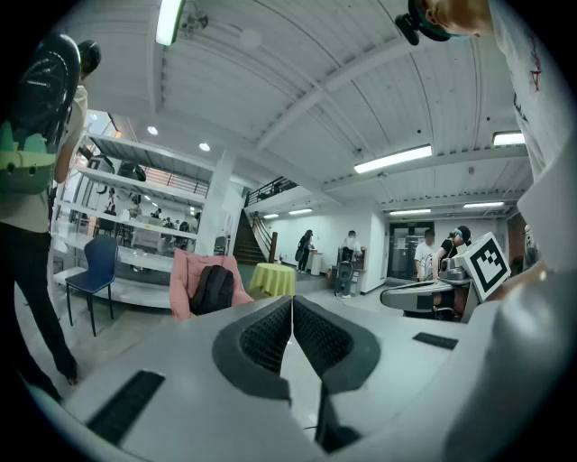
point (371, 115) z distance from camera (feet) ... 4.4
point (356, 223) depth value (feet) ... 12.8
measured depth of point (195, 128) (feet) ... 5.4
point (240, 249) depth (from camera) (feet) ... 15.1
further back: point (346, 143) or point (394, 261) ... point (394, 261)
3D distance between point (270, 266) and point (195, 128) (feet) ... 8.5
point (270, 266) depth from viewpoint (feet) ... 6.8
